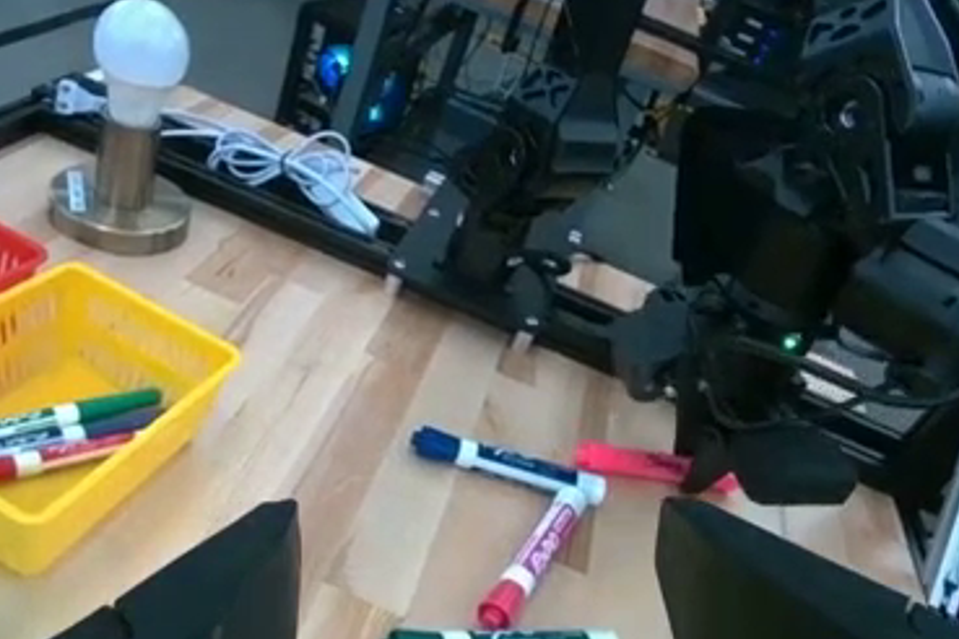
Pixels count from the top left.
(1) how much distance between gripper fingers and the yellow bin located at (19, 401)
(in cm)
Solution: 39.2
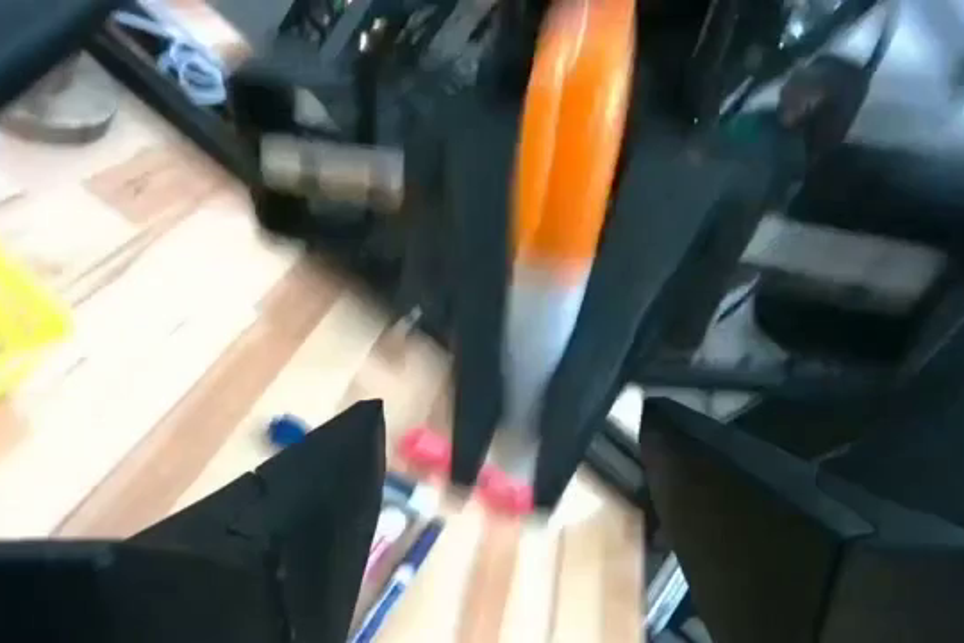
(2) how much distance between gripper fingers and the orange marker located at (570, 145)
(in cm)
Solution: 5.2
